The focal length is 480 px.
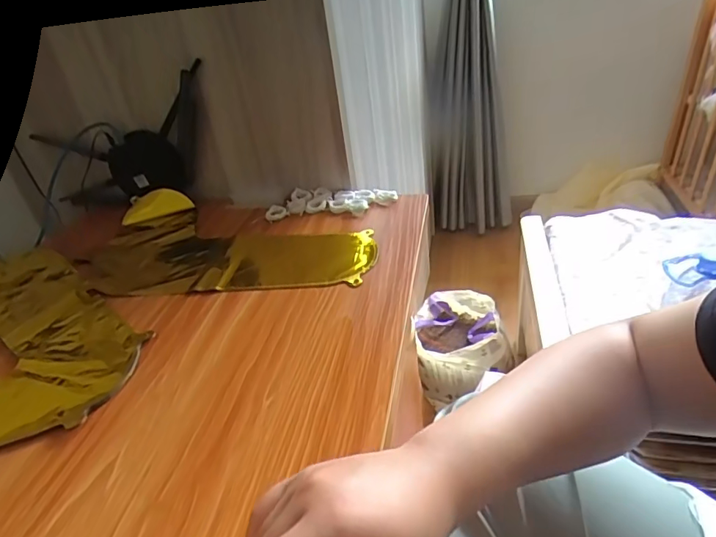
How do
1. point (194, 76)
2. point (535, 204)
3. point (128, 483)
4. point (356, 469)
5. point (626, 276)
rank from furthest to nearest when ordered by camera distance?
1. point (535, 204)
2. point (626, 276)
3. point (194, 76)
4. point (128, 483)
5. point (356, 469)

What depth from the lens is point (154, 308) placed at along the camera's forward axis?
518mm

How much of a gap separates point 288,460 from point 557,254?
2.872 ft

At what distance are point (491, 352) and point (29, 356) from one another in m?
0.95

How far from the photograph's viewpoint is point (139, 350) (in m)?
0.46

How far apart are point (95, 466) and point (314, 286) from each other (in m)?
0.25

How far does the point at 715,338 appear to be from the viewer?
290 mm

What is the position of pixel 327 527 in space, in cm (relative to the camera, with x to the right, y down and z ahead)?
(-1.4, 11.9, 21.8)

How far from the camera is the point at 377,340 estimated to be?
1.403 feet

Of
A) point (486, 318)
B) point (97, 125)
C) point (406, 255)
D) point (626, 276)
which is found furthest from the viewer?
point (486, 318)

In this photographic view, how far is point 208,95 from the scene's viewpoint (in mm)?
656

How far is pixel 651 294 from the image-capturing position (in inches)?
38.31

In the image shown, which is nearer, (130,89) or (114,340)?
(114,340)

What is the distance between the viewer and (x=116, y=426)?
1.259ft

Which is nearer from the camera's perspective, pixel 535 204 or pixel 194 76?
pixel 194 76

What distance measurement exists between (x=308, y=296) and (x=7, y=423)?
281 mm

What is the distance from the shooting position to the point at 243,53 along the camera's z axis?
24.38 inches

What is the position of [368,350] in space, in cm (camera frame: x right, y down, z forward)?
(0.9, 7.2, 41.9)

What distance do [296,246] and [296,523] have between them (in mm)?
434

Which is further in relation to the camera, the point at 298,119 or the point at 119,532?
the point at 298,119

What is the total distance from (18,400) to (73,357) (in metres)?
0.06

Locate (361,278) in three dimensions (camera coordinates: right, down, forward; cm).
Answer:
(0.4, 1.1, 51.9)

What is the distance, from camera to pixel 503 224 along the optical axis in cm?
206.7
